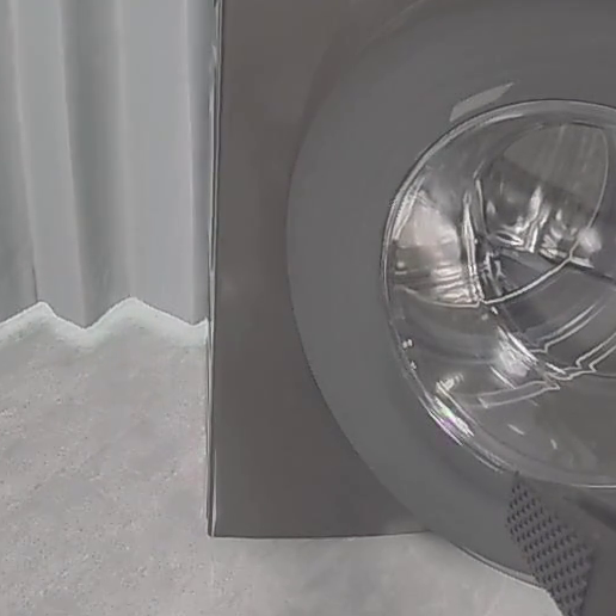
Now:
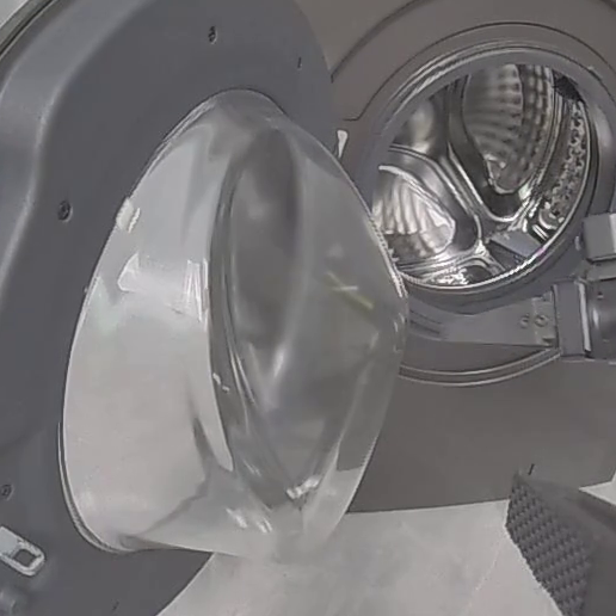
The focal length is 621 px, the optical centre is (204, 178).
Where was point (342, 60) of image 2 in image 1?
[351, 67]
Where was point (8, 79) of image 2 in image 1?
moved
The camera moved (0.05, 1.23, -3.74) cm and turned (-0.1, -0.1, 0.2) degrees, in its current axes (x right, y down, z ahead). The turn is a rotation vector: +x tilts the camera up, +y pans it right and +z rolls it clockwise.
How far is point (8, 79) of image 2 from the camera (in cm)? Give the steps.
In image 1: it moved, so can't triangulate
Depth by eye ≈ 24.5 cm
